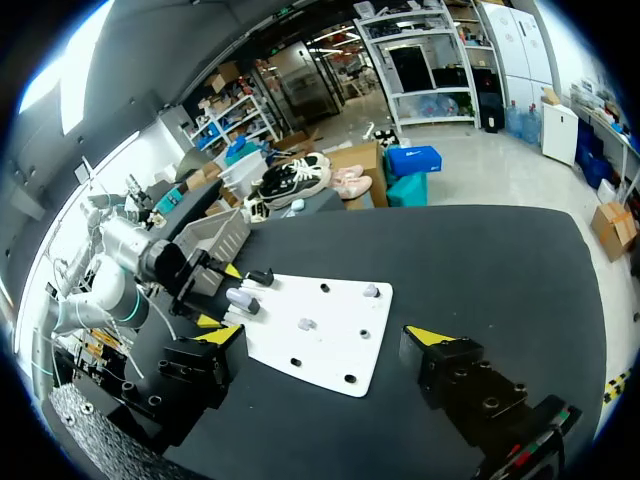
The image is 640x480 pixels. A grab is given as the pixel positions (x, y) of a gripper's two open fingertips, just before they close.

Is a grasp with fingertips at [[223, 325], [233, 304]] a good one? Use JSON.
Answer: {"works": false, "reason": "finger_hits_object"}

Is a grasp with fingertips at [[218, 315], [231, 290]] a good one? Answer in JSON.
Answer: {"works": false, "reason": "misses"}

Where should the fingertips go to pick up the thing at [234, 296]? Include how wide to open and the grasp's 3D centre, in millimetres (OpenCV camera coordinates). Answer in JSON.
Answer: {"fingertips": [[241, 315], [252, 293]], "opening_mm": 45, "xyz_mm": [-134, 93, 341]}

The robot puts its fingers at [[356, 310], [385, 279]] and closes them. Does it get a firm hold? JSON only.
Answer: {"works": true}

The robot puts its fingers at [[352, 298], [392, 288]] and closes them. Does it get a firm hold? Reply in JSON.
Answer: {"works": true}

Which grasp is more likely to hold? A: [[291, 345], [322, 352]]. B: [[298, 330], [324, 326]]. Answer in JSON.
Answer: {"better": "B", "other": "misses"}

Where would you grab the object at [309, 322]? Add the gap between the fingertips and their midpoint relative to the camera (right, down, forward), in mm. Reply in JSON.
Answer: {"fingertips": [[300, 330], [322, 327]], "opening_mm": 34, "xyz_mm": [-19, 108, 278]}

